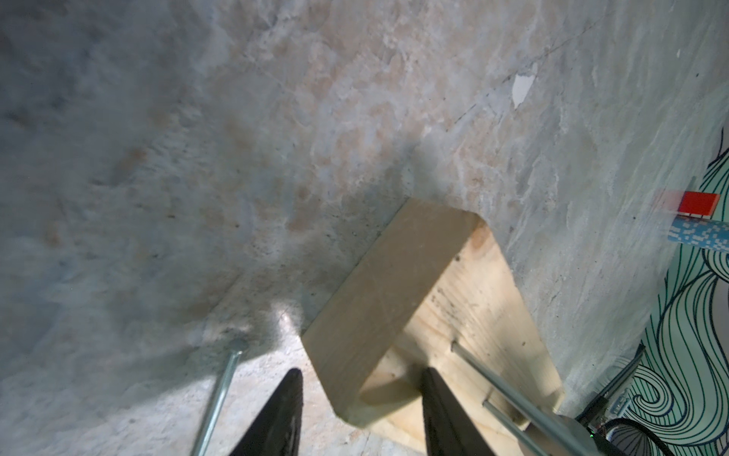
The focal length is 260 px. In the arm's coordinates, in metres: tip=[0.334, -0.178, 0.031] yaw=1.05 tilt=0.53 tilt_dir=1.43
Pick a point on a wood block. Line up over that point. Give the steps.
Wood block: at (429, 292)
Where the gripper would land: (360, 377)
Gap right in the image ~ 0.020 m
Gap up in the image ~ 0.033 m
Image right, in the arm's axes = (cos(yaw), sin(yaw)) = (cos(1.05), sin(1.05)) = (0.498, 0.867)
Image up, in the arm's axes = (-sin(yaw), cos(yaw)) = (-0.867, 0.498)
Move = gap right * image right + gap up * image up = 0.020 * (0.498, 0.867) + 0.033 * (-0.867, 0.498) = (-0.019, 0.034) m
Target = tip + move = (0.334, -0.178) + (-0.019, 0.034) = (0.315, -0.144) m
Length of the move = sqrt((-0.019)**2 + 0.034**2) = 0.039 m
Lined up before the move (within 0.02 m)? 0.039 >= 0.02, so no
